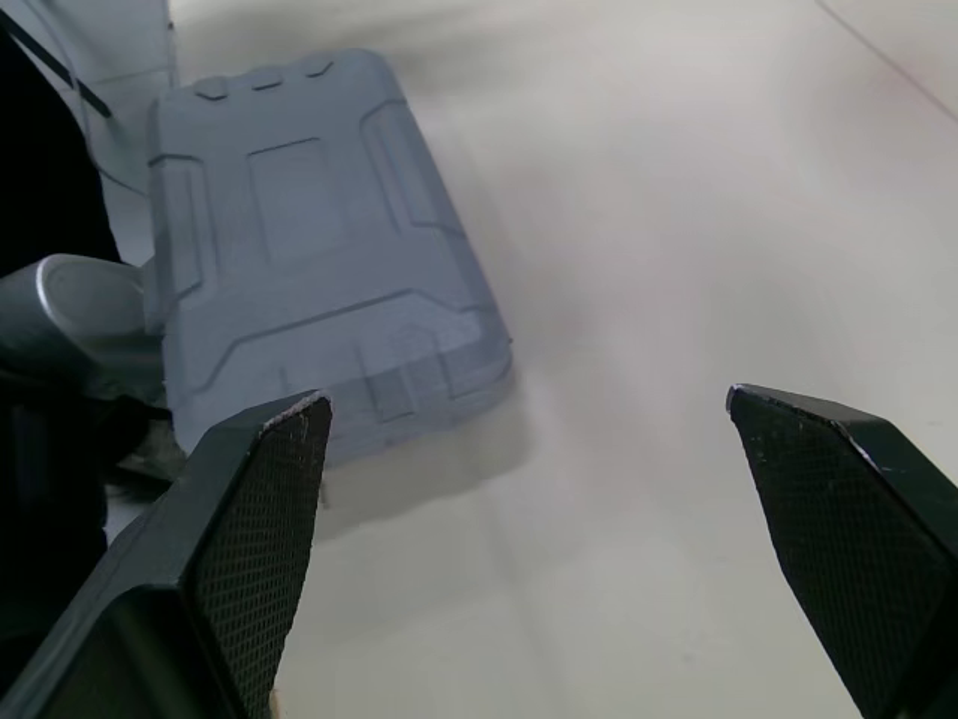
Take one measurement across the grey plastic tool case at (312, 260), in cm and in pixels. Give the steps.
Actual span ≈ 12.4 cm
Edges: (147, 301), (459, 225)
Span in pixels = √((459 - 147)² + (301 - 225)²) = 321 px
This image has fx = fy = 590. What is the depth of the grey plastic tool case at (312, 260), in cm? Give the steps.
Distance = focal length · actual span / span in pixels = 590 · 12.4 / 321 = 22.8 cm
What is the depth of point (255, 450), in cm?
7.0
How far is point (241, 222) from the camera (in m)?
0.23
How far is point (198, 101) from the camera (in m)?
0.27
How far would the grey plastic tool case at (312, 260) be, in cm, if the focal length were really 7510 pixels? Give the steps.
Distance = focal length · actual span / span in pixels = 7510 · 12.4 / 321 = 290.1 cm
